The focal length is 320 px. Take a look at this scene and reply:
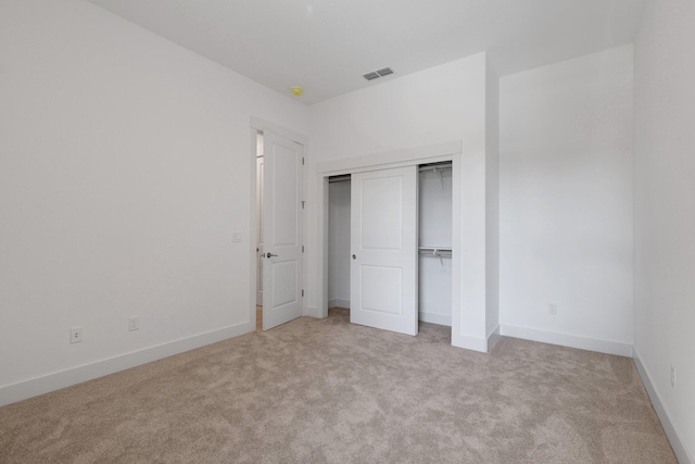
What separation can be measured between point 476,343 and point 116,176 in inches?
147

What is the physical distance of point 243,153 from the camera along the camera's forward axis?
3.77 meters

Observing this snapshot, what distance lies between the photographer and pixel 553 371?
2752mm

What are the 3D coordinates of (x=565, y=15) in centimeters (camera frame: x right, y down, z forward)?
(185, -184, 270)

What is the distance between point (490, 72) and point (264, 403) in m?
3.79

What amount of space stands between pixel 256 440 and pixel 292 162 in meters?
3.36

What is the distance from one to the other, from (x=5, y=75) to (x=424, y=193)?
4028 mm

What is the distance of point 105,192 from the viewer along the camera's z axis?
2.68 m

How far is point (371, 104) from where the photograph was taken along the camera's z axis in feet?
13.2

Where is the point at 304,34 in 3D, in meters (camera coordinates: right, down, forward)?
(-0.40, -1.85, 2.98)

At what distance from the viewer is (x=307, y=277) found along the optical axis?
4578mm

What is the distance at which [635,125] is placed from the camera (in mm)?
2949

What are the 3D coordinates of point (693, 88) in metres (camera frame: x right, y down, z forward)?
(1.68, -0.69, 1.54)

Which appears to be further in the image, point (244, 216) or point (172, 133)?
point (244, 216)

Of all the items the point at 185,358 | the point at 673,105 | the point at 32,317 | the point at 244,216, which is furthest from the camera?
the point at 244,216

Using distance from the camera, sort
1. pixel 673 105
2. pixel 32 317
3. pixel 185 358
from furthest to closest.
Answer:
pixel 185 358 > pixel 32 317 > pixel 673 105

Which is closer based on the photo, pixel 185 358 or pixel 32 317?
pixel 32 317

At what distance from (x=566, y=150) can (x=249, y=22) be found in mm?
3417

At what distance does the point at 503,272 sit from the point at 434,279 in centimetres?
84

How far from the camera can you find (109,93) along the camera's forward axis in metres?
2.70

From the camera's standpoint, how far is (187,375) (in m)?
2.66

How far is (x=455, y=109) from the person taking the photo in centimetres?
341

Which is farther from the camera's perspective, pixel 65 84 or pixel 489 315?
pixel 489 315
